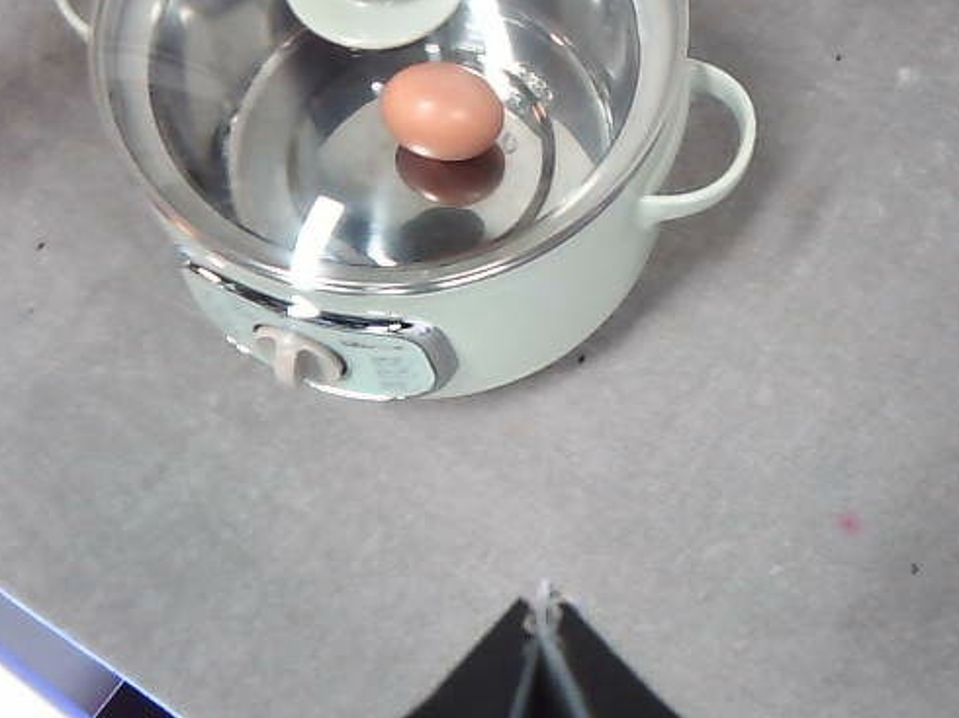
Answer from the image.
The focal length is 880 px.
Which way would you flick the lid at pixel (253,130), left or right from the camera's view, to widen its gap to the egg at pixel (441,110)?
left
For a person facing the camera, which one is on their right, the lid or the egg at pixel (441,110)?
the lid
